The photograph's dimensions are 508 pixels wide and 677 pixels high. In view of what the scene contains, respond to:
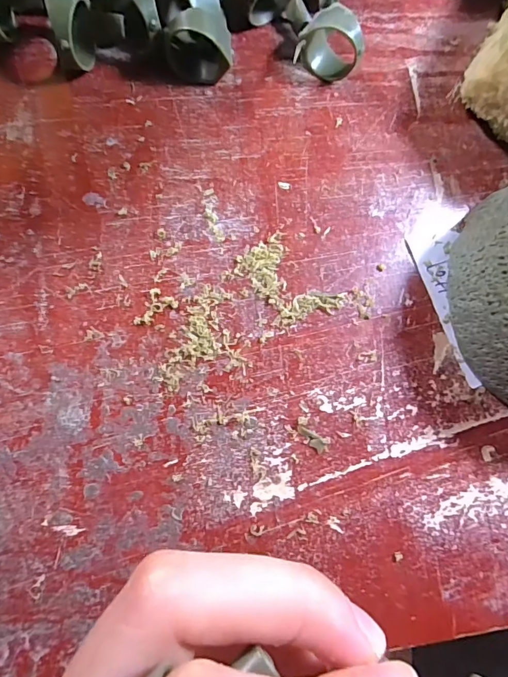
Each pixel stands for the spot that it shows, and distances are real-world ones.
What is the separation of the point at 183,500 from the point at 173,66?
0.589ft

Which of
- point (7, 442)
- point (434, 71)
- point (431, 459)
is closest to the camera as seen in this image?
point (7, 442)

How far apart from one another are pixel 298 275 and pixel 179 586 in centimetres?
13.1

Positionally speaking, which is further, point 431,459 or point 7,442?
point 431,459

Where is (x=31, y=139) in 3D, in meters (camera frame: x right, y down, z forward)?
(-0.092, -0.082, 0.170)

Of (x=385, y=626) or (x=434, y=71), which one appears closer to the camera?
(x=385, y=626)

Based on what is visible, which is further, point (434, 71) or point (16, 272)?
point (434, 71)

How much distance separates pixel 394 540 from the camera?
0.554 ft

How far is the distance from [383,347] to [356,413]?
3.1cm

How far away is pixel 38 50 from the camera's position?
0.574 feet

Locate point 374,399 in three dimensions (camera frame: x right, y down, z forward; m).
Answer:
(0.051, 0.026, 0.176)

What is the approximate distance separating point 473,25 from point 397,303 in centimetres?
14.9

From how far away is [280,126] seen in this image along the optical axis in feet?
0.612

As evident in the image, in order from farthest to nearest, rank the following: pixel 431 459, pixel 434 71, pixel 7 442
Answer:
pixel 434 71 > pixel 431 459 > pixel 7 442

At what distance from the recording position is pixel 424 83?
0.200m

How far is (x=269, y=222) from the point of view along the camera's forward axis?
18.0 cm

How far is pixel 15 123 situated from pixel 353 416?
185mm

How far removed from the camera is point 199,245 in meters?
0.174

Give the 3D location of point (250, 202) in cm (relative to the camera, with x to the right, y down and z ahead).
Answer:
(-0.2, -5.9, 18.0)

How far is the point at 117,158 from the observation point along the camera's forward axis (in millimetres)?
174

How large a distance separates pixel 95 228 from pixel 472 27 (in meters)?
0.208

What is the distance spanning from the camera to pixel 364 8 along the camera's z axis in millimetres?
201

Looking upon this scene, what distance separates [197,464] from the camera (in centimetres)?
16.2
